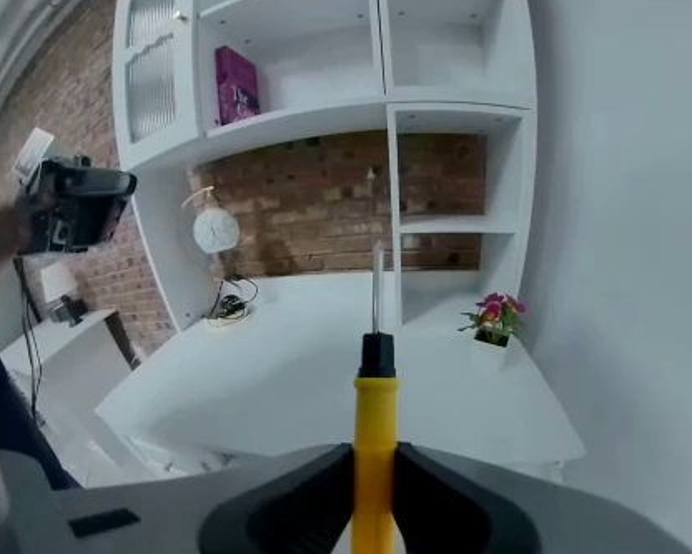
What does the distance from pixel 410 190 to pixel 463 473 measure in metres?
0.836

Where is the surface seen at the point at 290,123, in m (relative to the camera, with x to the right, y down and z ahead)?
(-0.136, -0.363, 0.566)

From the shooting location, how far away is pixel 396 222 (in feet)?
1.758

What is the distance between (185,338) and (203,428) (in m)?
0.432

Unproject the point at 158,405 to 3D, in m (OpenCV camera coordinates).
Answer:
(-0.416, 0.256, 0.442)

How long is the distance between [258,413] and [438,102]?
68.1 cm

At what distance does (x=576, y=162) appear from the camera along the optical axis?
1.478ft

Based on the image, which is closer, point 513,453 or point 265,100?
point 513,453

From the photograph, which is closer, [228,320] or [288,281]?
[228,320]

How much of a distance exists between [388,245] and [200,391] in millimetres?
711

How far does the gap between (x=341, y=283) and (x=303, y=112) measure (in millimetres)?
519

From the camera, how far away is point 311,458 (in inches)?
3.29

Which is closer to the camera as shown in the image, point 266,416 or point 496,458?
point 496,458

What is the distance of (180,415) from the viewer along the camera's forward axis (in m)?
0.413

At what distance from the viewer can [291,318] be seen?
0.753m

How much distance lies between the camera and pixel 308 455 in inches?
3.42

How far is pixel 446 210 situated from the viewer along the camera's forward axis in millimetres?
799

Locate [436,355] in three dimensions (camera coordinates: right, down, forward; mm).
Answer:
(194, 166, 494)

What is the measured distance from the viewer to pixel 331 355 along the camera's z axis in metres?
0.549

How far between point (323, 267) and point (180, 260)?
1.643 feet

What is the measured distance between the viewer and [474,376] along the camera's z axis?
415 millimetres

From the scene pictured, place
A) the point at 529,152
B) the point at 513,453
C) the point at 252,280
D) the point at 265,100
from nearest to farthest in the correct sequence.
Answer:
the point at 513,453 → the point at 529,152 → the point at 265,100 → the point at 252,280

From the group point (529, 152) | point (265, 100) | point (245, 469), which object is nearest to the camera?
point (245, 469)
